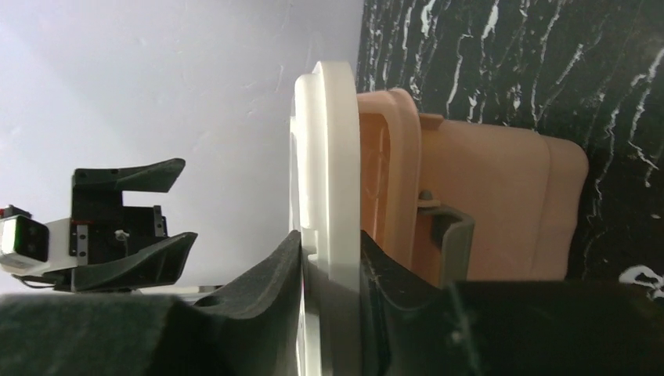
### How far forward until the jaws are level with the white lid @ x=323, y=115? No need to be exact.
~10 millimetres

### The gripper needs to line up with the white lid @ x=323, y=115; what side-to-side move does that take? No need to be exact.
right: 5 millimetres

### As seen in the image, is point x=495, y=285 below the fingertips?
yes

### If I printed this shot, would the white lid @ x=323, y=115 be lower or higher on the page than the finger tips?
higher

